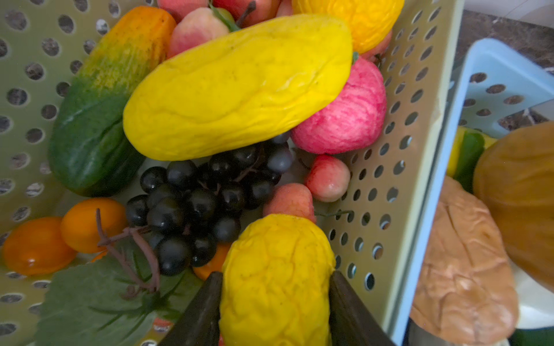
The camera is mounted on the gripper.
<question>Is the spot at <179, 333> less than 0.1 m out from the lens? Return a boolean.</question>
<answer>True</answer>
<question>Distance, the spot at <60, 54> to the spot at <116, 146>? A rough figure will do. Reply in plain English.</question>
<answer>About 0.06 m.</answer>
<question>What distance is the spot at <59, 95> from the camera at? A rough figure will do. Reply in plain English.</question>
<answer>Looks like 0.12 m.</answer>
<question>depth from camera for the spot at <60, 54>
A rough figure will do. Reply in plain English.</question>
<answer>Roughly 0.11 m from the viewpoint.</answer>
